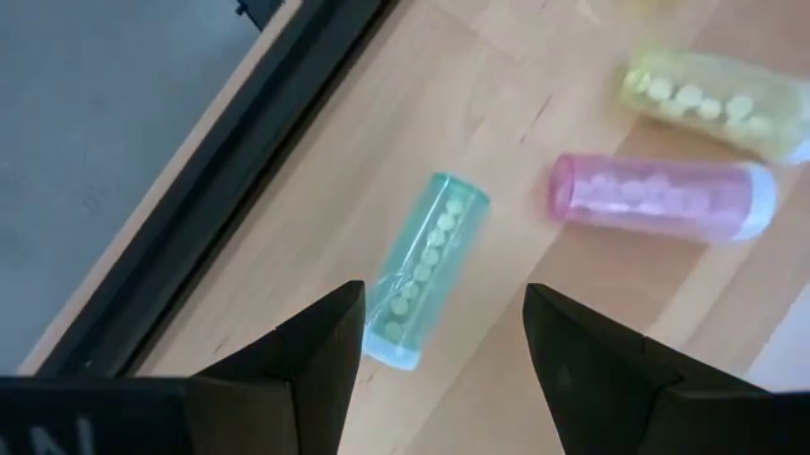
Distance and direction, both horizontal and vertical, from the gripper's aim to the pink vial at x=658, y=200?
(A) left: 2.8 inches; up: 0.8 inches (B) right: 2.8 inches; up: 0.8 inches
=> B
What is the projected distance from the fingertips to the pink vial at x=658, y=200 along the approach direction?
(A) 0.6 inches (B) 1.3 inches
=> B
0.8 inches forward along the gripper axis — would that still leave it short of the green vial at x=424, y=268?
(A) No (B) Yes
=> B
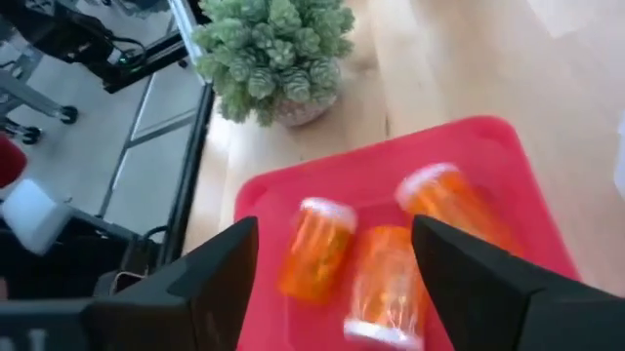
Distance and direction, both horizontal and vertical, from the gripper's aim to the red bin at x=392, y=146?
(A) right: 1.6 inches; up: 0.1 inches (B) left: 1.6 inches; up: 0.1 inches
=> A
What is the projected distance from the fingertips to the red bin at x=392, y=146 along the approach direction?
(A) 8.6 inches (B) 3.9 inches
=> B
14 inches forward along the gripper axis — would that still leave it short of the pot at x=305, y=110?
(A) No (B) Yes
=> A
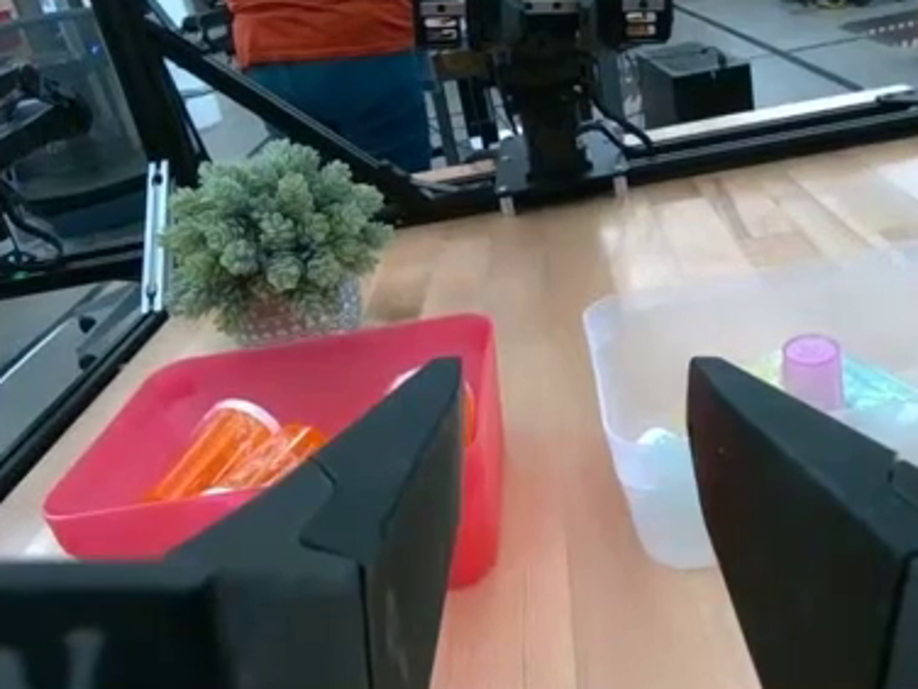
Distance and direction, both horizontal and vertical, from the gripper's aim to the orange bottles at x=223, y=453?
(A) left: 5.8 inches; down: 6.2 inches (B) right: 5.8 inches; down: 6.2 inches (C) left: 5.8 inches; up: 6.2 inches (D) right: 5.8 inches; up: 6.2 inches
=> A
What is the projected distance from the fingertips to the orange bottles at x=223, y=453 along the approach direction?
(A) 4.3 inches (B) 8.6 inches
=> B
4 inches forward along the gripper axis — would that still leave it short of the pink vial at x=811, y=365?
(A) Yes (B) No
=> A
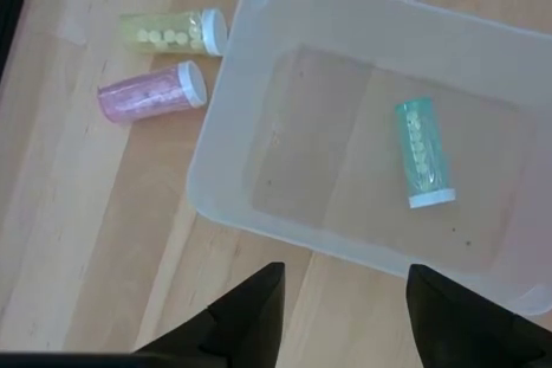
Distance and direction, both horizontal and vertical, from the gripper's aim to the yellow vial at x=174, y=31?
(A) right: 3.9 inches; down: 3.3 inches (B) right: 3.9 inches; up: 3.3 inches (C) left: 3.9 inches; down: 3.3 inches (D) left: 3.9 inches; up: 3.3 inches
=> D
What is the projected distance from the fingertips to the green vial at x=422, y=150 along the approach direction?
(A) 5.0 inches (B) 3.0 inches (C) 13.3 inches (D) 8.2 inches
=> A
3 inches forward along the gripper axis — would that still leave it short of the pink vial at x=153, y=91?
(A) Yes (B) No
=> A
